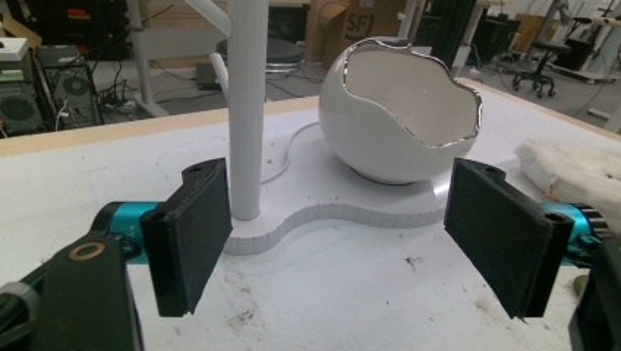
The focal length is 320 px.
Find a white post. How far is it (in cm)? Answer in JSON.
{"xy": [242, 164], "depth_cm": 19.7}
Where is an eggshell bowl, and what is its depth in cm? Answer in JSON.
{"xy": [416, 114], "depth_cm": 32.0}
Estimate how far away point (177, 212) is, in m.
0.071
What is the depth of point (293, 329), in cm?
17.3
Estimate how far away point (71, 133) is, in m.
0.322
